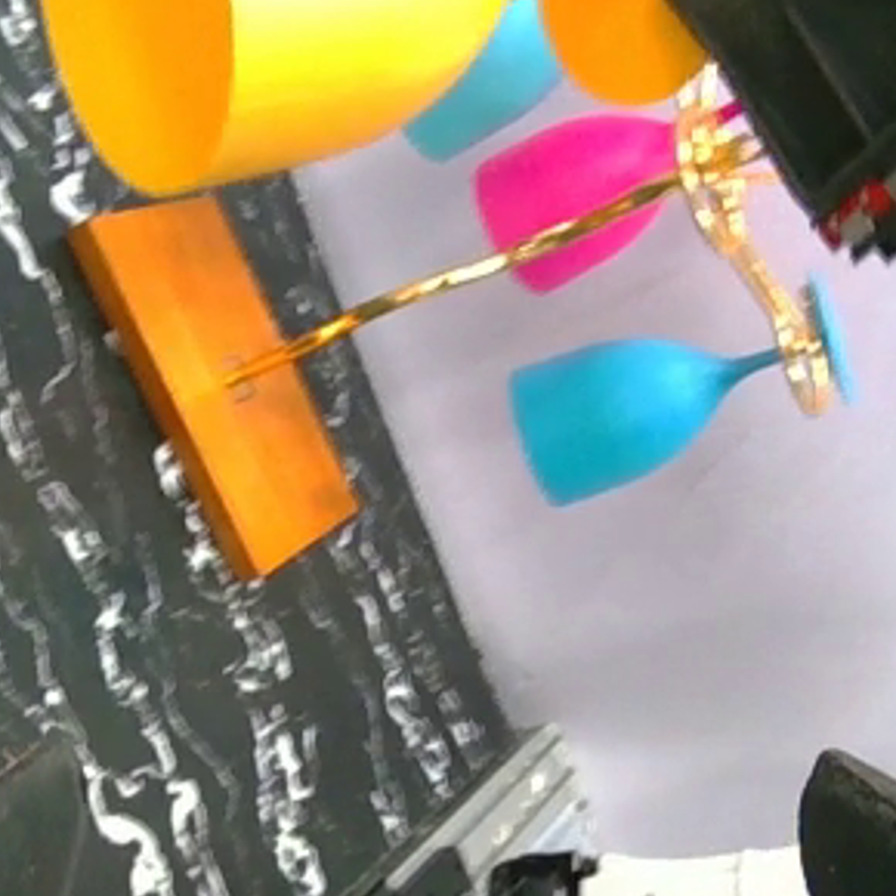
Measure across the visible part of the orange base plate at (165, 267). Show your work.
True size ~ 21.1 cm
Edges: (137, 207), (302, 549)
Size in pixels = sqrt((302 - 137)**2 + (549 - 207)**2) = 380 px
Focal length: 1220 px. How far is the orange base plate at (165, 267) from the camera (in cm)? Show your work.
Distance = focal length * true size / size in pixels = 1220 * 21.1 / 380 = 67.7 cm
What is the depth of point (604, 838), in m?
0.970
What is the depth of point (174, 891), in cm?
58.9
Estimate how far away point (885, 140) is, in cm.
29.4
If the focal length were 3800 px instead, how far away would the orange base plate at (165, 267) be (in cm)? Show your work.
Distance = focal length * true size / size in pixels = 3800 * 21.1 / 380 = 211.0 cm
